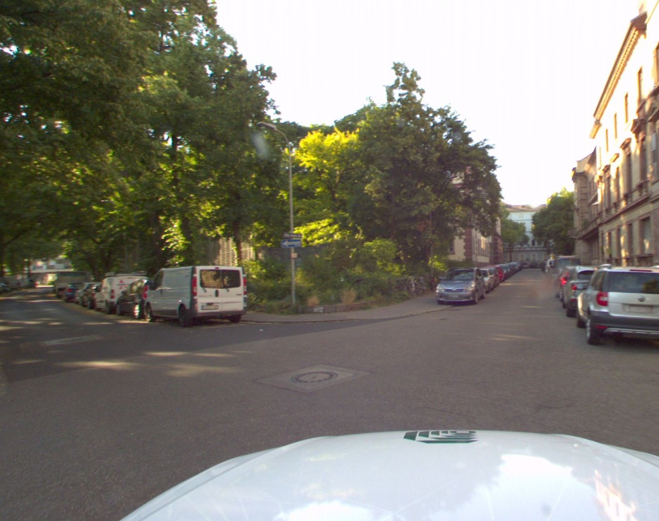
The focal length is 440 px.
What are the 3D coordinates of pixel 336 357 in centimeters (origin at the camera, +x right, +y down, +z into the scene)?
(21, 176, 828)

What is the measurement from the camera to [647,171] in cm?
1905

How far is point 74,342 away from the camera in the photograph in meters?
13.6

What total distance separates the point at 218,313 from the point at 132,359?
5635mm

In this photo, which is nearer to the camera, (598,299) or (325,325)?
(598,299)

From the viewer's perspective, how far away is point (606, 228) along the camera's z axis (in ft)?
98.4

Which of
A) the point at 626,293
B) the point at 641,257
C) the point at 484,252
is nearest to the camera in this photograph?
the point at 626,293

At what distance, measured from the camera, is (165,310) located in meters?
16.7

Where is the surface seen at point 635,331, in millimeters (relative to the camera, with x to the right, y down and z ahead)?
(5578, 1303, 7006)

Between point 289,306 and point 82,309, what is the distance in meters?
16.6

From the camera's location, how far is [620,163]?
25156mm

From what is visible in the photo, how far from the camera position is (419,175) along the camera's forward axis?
27981mm

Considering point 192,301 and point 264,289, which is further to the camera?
point 264,289

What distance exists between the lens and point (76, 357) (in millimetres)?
10745

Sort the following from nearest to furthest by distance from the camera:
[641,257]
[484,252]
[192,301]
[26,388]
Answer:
1. [26,388]
2. [192,301]
3. [641,257]
4. [484,252]

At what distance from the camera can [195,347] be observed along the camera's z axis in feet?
35.7

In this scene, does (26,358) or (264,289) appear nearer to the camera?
(26,358)

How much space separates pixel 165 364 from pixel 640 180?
23.4 metres

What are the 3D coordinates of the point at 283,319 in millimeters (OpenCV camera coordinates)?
(-1448, 2066, 16441)

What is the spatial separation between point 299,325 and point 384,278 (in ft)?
21.8

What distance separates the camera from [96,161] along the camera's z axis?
1947 centimetres

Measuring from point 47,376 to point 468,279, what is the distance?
53.1ft

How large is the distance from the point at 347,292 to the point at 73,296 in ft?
86.7
